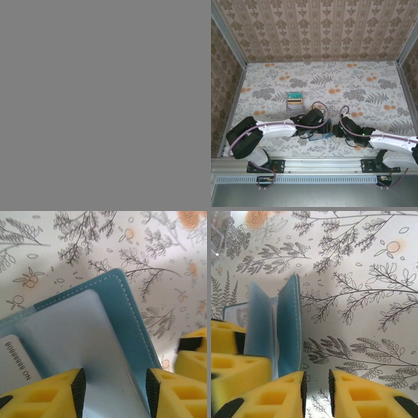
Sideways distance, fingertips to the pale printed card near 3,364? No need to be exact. left 6cm
